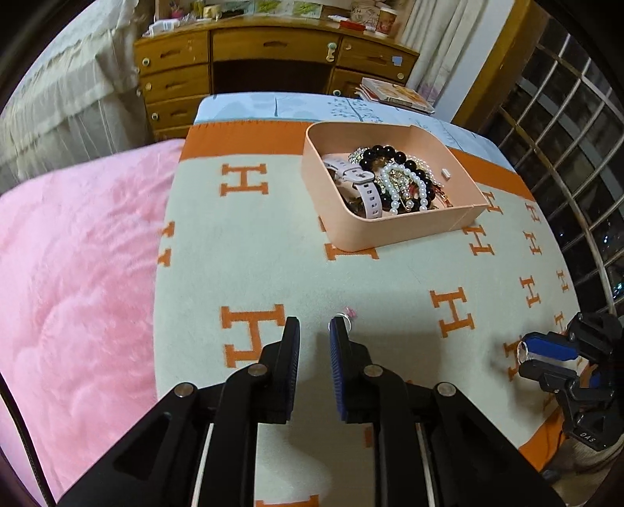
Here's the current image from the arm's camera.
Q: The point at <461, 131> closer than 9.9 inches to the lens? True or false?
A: False.
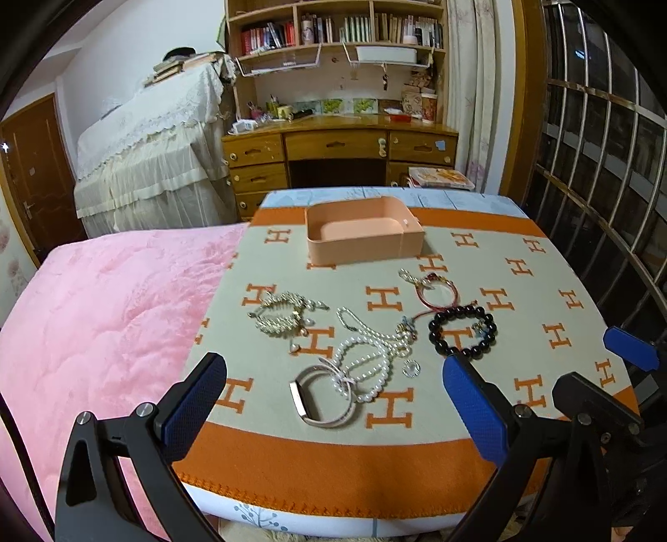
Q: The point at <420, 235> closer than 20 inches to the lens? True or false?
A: True.
